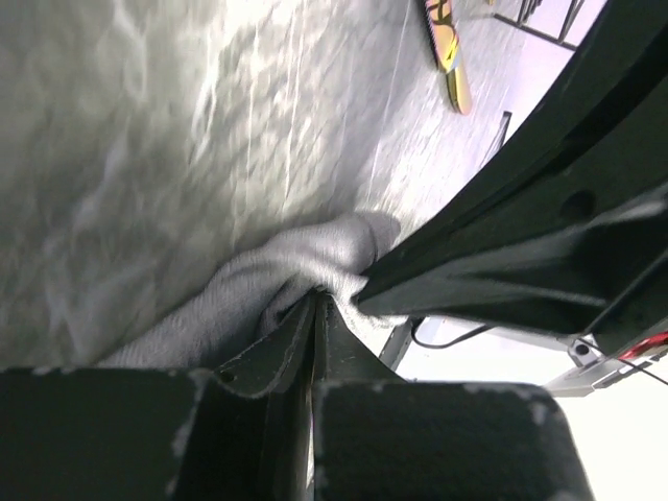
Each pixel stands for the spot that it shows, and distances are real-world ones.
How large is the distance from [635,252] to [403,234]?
0.186m

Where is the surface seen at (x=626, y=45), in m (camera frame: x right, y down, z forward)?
(0.066, -0.047, 0.091)

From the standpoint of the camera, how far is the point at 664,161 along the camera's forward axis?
0.268 feet

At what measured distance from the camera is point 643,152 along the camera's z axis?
8.6cm

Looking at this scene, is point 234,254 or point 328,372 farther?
point 234,254

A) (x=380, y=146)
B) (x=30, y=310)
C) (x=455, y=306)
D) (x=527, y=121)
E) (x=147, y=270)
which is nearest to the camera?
(x=30, y=310)

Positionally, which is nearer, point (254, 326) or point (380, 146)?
point (254, 326)

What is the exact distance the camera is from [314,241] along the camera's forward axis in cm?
13.2

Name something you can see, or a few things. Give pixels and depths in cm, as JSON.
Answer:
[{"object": "napkin", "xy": [303, 261], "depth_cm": 12.5}]

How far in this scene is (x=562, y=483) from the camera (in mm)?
29

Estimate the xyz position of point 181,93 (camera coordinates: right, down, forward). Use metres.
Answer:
(-0.030, -0.031, 0.080)

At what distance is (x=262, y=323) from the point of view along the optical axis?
0.130 meters

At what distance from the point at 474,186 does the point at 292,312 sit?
0.217 feet

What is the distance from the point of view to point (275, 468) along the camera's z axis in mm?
63

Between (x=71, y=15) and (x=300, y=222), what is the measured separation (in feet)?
0.307

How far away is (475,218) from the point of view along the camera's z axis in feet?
0.392

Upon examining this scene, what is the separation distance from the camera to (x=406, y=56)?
0.579 feet

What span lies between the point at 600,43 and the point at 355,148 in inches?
3.41
